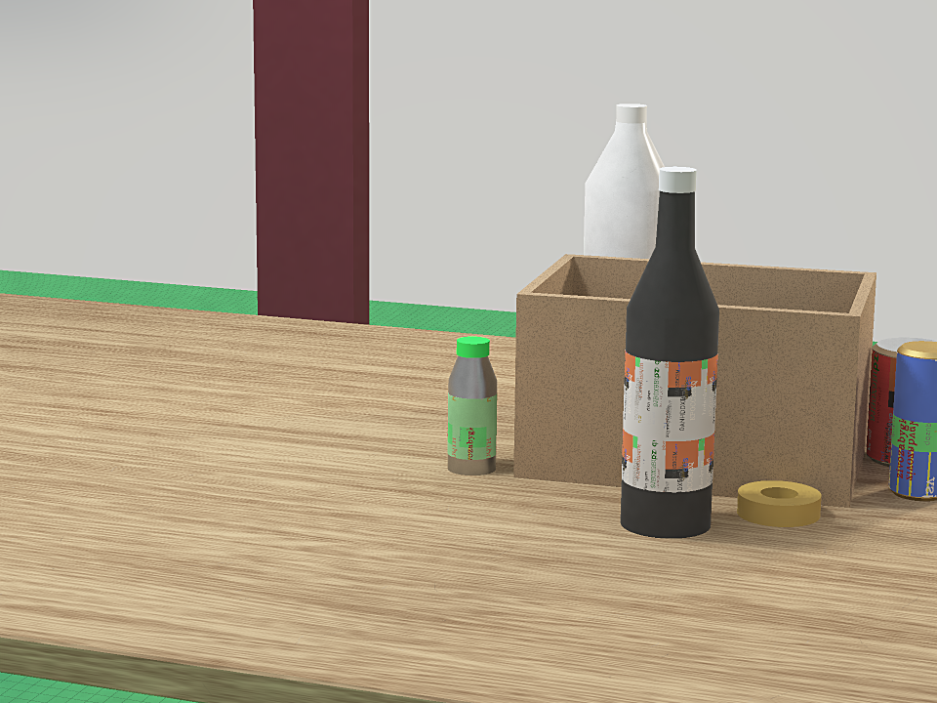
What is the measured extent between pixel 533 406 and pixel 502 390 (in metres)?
0.326

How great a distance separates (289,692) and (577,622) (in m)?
0.228

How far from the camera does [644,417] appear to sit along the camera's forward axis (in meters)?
1.620

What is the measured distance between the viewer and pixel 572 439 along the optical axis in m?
1.774

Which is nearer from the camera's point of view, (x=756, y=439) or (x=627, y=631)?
(x=627, y=631)

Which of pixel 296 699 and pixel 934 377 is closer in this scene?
pixel 296 699

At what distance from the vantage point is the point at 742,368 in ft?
5.638

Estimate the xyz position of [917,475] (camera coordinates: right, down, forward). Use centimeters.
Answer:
(39.3, 10.9, 173.3)

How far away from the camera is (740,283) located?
1895 mm

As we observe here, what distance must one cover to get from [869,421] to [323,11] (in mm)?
1700

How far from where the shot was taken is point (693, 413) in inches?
63.57

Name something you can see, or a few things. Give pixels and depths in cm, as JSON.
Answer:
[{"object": "bottle", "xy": [472, 409], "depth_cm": 178.7}]

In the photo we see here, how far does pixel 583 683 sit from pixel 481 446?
48.1cm

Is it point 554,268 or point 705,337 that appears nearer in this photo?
point 705,337

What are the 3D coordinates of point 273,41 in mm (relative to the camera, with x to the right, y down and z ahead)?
(-329, -523, 3349)

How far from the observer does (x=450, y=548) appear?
1.608 m

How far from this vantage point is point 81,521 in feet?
5.457

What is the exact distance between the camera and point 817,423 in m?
1.712
